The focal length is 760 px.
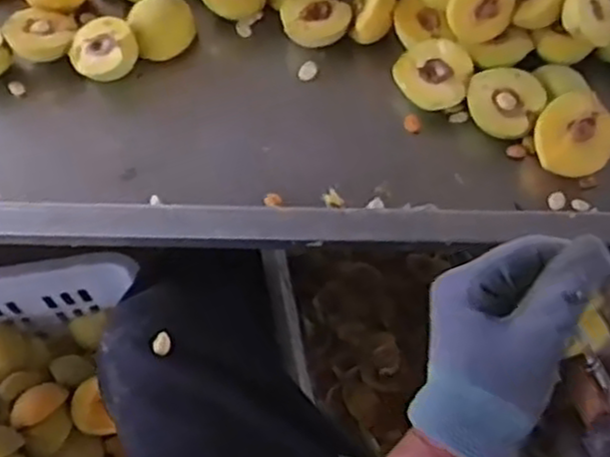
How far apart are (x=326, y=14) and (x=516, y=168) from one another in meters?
0.220

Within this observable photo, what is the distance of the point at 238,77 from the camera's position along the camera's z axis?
720 mm

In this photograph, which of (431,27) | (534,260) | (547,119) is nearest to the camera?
(534,260)

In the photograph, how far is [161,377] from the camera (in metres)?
0.551

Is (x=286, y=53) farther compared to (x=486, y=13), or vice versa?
(x=286, y=53)

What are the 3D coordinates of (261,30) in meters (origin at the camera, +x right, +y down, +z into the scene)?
(-0.040, -0.184, 0.721)

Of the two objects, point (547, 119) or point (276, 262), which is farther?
point (276, 262)

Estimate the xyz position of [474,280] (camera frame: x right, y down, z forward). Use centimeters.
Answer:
(8.2, 2.5, 35.8)

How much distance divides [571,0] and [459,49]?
0.332 ft

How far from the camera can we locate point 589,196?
62.5cm

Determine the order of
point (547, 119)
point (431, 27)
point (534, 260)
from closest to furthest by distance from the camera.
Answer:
point (534, 260) < point (547, 119) < point (431, 27)

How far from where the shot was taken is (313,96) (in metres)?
0.700

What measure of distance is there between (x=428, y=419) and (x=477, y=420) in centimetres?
2.3

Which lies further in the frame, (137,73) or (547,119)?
(137,73)

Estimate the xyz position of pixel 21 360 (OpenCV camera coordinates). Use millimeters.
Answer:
(-304, 144, 838)

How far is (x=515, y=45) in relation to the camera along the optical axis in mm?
681

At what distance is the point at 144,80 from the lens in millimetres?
728

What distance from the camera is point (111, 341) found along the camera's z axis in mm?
566

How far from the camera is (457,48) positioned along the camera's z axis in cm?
66.6

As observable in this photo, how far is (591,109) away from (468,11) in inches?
5.29

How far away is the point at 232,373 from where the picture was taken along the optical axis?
21.77 inches

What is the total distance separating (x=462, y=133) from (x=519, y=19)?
4.62 inches

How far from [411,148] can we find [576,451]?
37.1 cm
